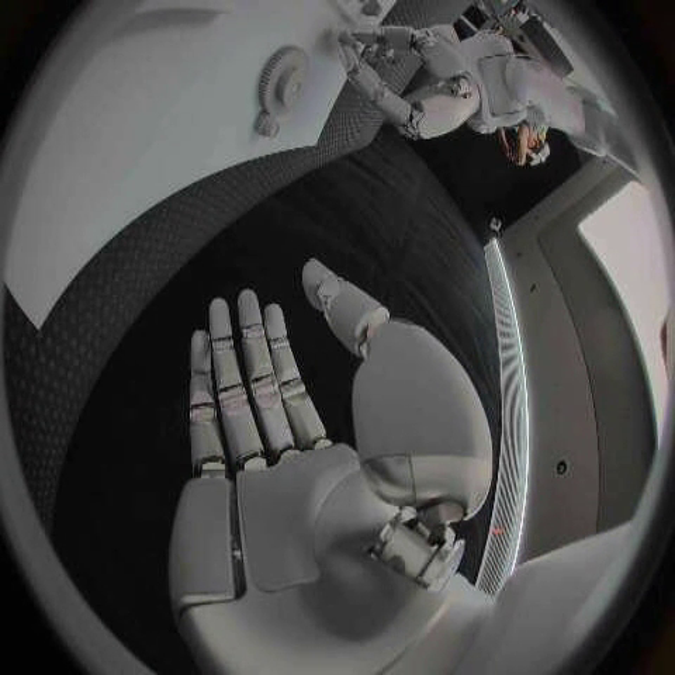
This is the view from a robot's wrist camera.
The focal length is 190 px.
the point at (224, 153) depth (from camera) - 5.2in
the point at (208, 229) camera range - 7.5in
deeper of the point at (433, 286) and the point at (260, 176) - the point at (433, 286)
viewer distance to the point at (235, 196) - 7.8in
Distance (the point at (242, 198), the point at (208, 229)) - 2.3in
